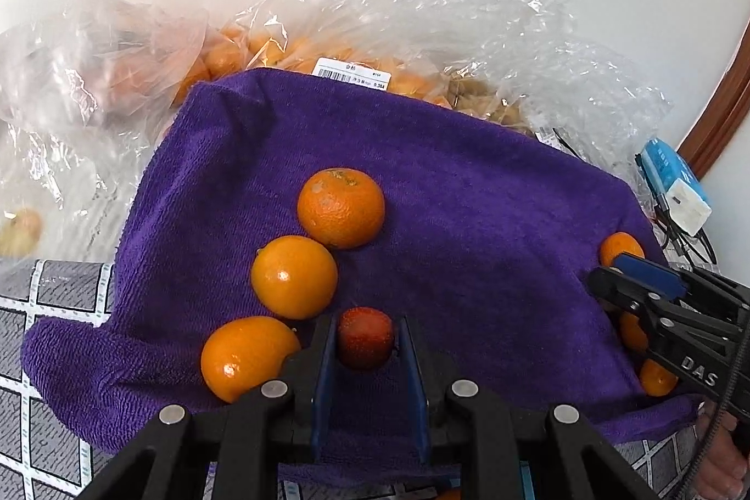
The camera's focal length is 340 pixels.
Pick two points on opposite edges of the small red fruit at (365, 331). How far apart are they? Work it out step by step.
True size ~ 2.2 cm
Endpoints: (365, 307), (365, 370)
Size in the image = 370 - 307 = 63 px
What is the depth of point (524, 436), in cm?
6.2
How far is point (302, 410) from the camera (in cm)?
7.1
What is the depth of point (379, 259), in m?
0.166
